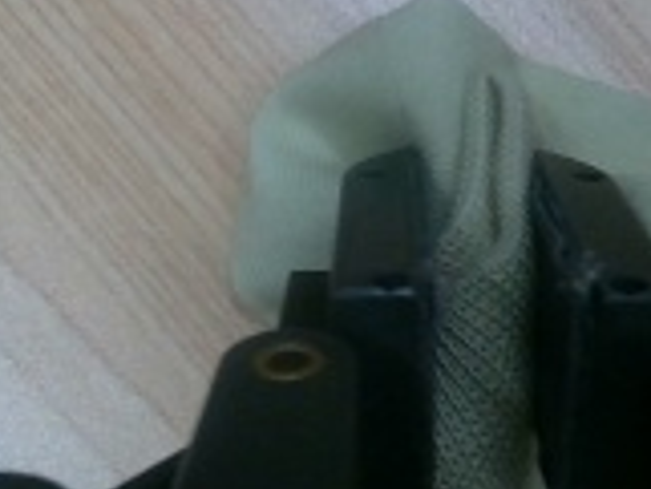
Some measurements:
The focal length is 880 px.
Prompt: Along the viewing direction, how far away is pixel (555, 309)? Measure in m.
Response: I'd say 0.078 meters.

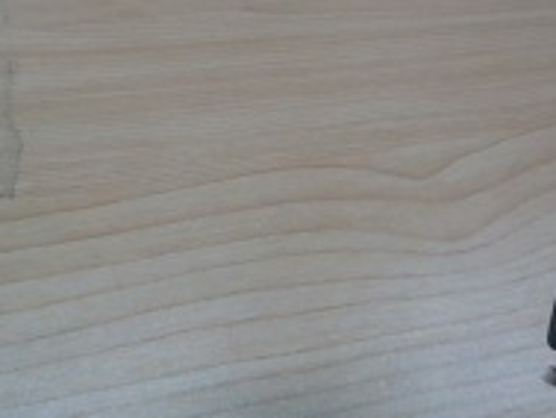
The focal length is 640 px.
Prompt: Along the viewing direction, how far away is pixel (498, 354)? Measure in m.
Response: I'd say 0.156 meters.

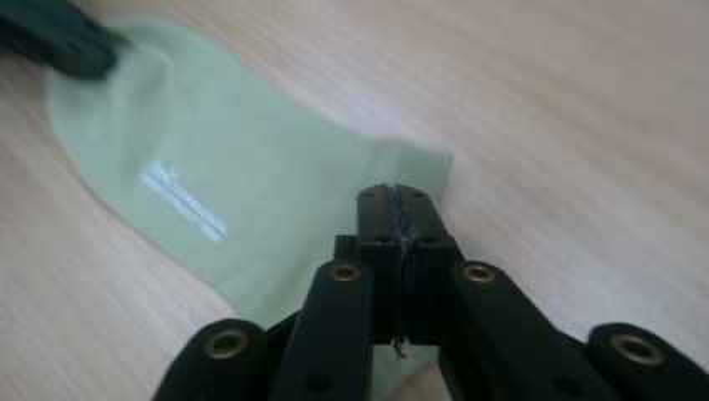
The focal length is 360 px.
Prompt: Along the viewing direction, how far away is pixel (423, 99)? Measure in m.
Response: I'd say 0.152 meters.

